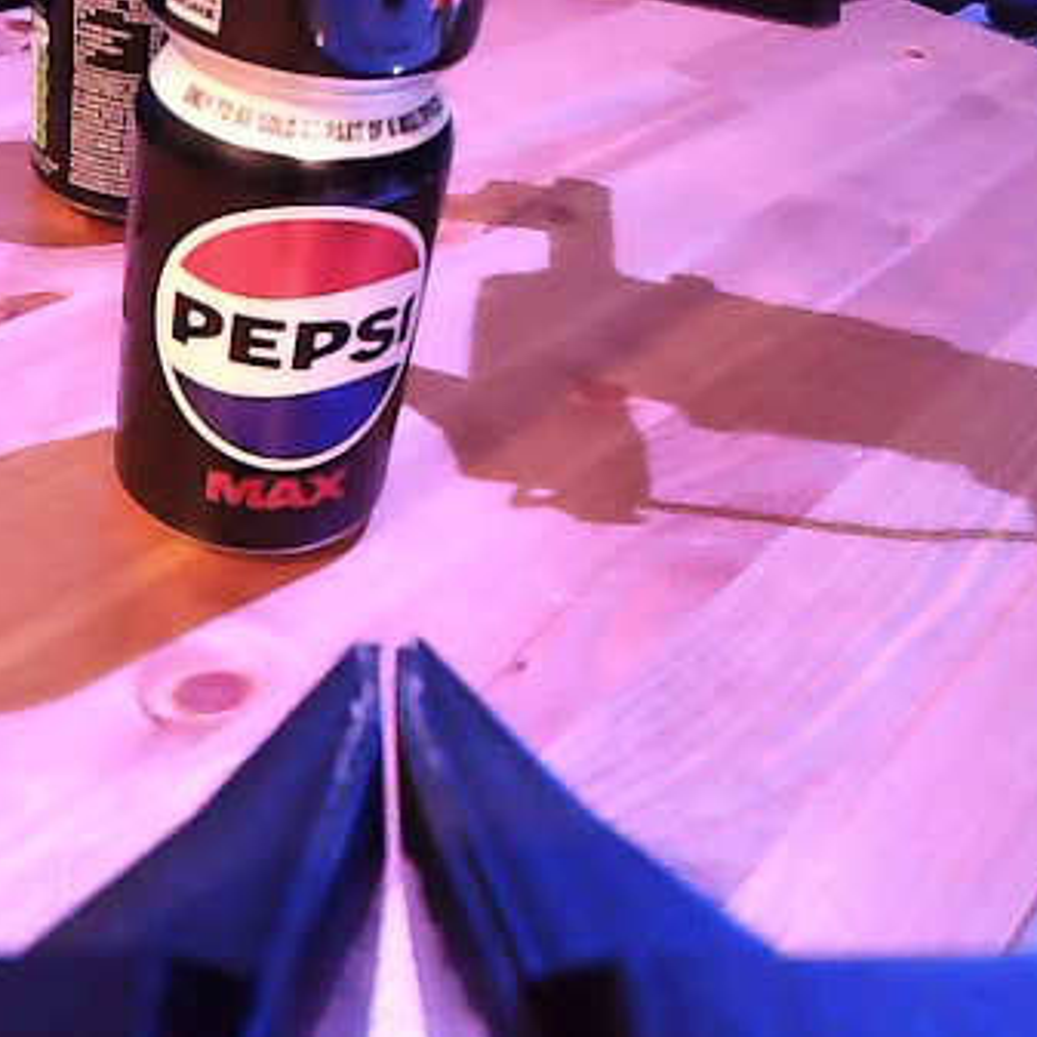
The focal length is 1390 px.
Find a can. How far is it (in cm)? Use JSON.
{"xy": [290, 189], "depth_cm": 25.1}
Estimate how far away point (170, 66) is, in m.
0.255
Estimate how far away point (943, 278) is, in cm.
48.2
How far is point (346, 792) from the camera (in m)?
0.101
